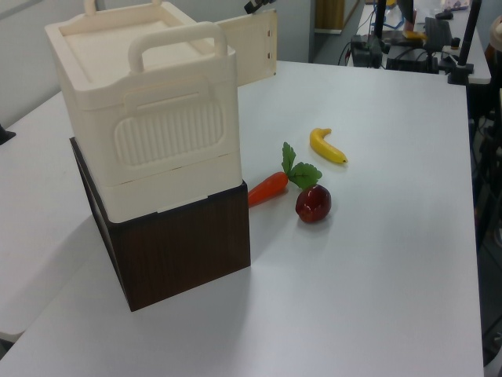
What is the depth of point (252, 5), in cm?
106.0
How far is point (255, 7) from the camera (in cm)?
106.6
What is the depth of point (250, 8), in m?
1.065
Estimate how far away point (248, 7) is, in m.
1.069
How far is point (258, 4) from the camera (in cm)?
105.9
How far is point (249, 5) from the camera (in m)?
1.068
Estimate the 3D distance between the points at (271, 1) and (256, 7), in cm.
3.7
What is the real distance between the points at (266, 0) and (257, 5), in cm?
2.3
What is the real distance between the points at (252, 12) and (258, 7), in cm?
1.9
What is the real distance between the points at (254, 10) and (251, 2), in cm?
2.0
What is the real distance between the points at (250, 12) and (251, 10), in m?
0.004
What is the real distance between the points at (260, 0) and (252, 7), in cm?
3.7
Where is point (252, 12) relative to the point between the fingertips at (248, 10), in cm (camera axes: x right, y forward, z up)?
0.9, -0.4, -0.7
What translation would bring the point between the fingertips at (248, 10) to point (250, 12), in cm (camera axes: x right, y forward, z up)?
0.5, -0.9, -0.7
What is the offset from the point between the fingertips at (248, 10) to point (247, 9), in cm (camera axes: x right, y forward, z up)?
-0.2, -1.3, -0.3
